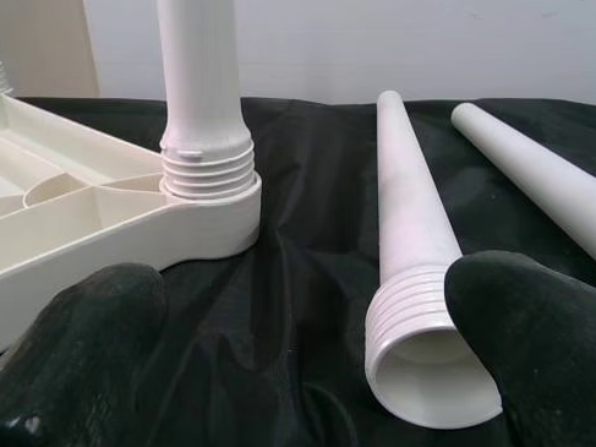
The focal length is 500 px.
<question>Compute the depth of the point at 345,316 in camera coordinates.</question>
<answer>218 mm</answer>
<question>Determine whether the point at 471,39 is positioned at a distance of less than 300 mm from the camera. Yes or no?</question>
<answer>no</answer>
<question>Of the point at 143,233 and the point at 450,7, which lies nearer to the camera?</question>
<answer>the point at 143,233</answer>
<question>Using depth, how far is the point at 138,348 from the point at 506,39?</question>
<answer>486 mm</answer>
<question>What depth does the camera see the point at 506,39 at?</question>
<answer>469 mm</answer>
<question>depth check: the point at 138,348 beyond the point at 321,358? Yes or no?</question>
<answer>no</answer>
